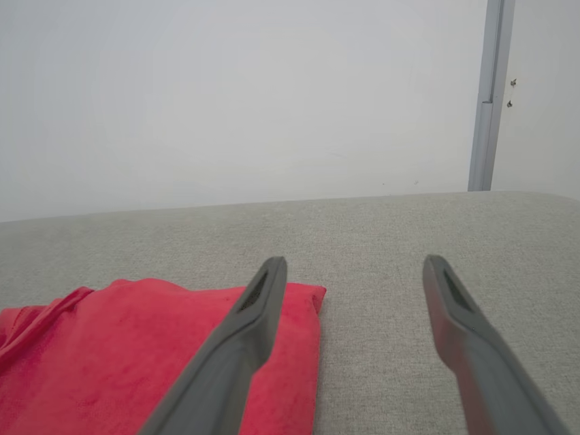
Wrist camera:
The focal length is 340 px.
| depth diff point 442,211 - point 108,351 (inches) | 6.7 |
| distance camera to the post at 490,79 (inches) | 21.3 |
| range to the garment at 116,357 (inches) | 8.7 |
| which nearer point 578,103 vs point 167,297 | point 167,297 |
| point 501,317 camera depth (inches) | 9.3 |
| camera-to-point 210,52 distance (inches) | 23.0 |
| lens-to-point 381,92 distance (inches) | 22.4 |
